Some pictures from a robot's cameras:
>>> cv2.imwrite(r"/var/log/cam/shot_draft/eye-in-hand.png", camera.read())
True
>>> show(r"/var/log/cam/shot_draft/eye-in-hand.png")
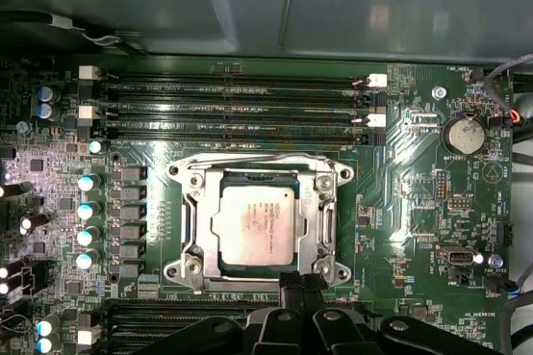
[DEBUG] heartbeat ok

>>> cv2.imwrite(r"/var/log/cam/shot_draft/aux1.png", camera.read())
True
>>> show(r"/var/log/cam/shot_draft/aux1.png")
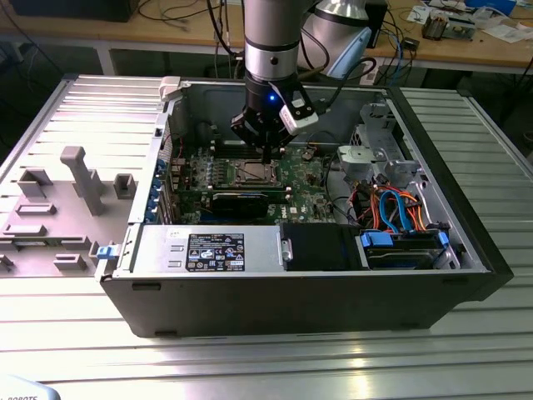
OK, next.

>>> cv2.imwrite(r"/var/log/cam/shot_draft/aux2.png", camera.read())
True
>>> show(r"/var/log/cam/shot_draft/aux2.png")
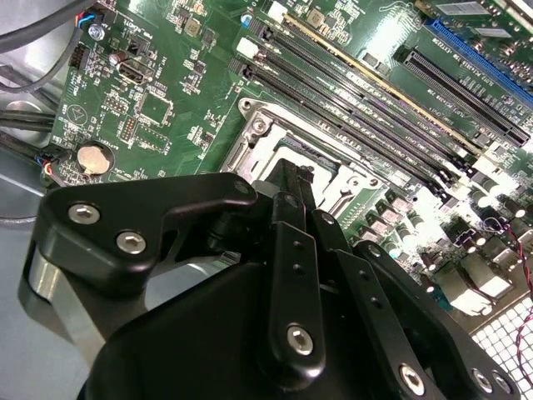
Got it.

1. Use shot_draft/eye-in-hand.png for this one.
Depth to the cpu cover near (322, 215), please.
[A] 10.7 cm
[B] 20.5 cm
B
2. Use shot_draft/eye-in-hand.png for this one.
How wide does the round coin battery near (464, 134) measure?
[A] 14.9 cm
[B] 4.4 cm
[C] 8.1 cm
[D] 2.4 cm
D
